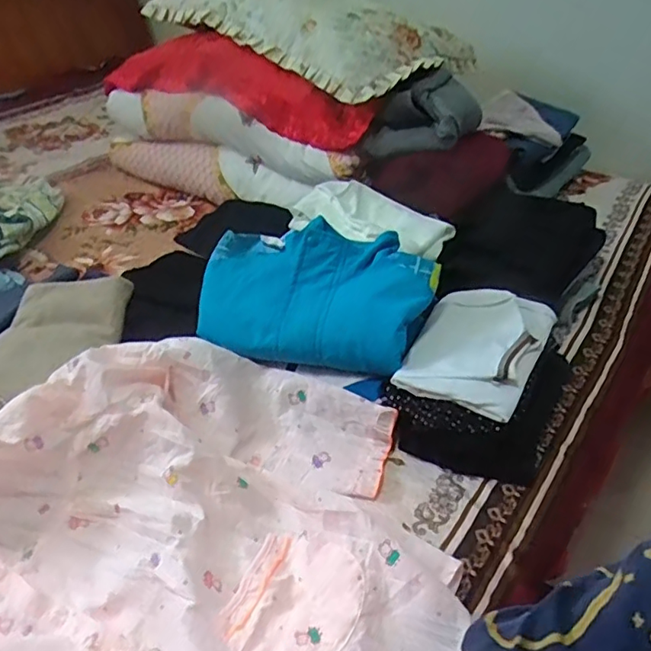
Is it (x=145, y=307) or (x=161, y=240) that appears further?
(x=161, y=240)

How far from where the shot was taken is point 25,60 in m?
1.943

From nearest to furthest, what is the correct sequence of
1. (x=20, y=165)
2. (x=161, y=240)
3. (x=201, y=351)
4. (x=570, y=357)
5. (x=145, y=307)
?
(x=201, y=351), (x=570, y=357), (x=145, y=307), (x=161, y=240), (x=20, y=165)

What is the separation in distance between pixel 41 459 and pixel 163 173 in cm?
83.3

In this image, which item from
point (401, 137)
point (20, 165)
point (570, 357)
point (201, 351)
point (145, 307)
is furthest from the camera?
point (20, 165)

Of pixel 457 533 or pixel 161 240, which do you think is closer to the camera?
pixel 457 533

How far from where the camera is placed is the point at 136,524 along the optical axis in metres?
0.571

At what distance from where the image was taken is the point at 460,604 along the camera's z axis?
51.0 cm

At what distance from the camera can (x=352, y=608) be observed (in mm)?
513

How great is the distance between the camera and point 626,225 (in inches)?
42.53

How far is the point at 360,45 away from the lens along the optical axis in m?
1.036

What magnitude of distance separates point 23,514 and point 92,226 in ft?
2.362

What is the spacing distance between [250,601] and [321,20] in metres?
0.981

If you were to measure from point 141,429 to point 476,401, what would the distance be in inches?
14.83

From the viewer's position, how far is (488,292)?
768 mm

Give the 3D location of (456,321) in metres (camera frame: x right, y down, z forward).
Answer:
(0.172, -0.006, 0.727)

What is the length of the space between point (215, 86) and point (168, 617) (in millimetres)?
973

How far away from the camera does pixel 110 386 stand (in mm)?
644

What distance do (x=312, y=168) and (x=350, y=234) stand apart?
9.58 inches

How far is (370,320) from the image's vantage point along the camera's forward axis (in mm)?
691

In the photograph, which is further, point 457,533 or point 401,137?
point 401,137

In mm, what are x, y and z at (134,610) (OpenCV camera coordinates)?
(-179, 267, 518)

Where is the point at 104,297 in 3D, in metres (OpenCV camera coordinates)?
(-0.314, -0.040, 0.784)
